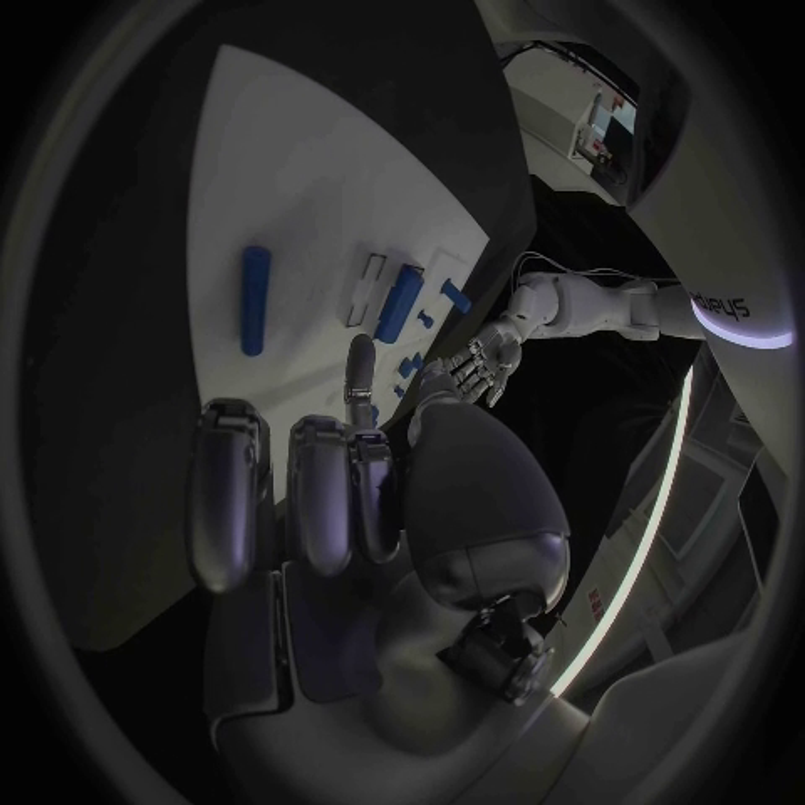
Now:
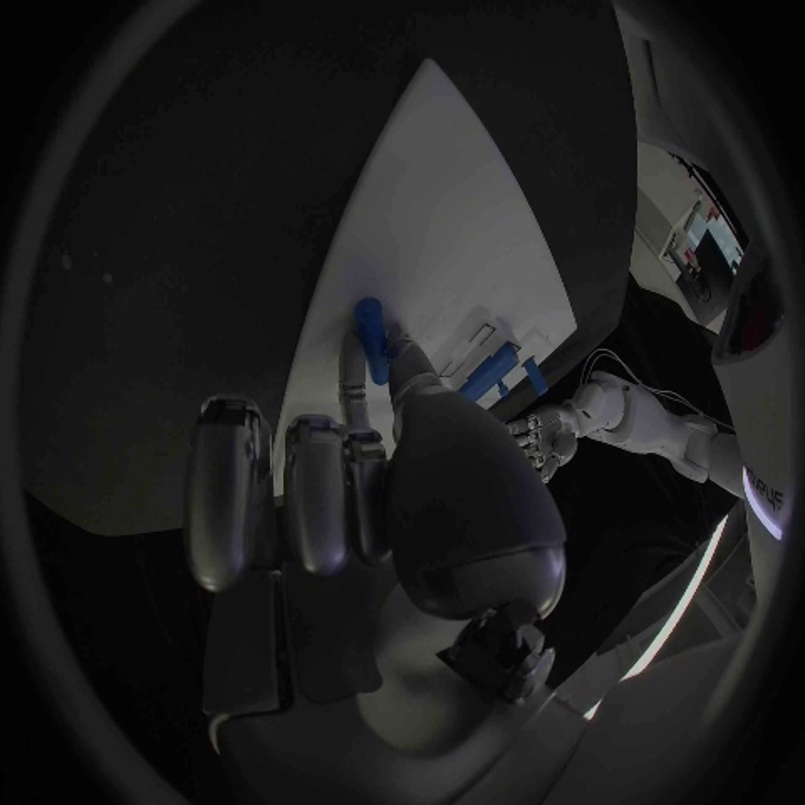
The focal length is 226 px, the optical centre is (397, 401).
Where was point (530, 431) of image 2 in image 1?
[474, 355]
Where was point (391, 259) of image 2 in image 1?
[248, 226]
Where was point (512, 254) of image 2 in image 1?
[378, 177]
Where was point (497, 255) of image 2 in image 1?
[360, 183]
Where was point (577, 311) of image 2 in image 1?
[483, 222]
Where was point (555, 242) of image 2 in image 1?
[426, 152]
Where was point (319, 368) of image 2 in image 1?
[221, 362]
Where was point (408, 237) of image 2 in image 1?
[257, 199]
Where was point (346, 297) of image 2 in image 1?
[219, 280]
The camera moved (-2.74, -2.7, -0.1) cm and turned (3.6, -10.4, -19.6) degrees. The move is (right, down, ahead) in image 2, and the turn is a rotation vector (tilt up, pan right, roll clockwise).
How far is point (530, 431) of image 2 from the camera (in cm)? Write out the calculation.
In image 1: (474, 355)
Lens distortion: too large to triangulate
Depth ~ 39.4 cm
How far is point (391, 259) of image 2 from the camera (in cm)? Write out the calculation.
In image 1: (248, 226)
Lens distortion: too large to triangulate
Depth ~ 9.9 cm
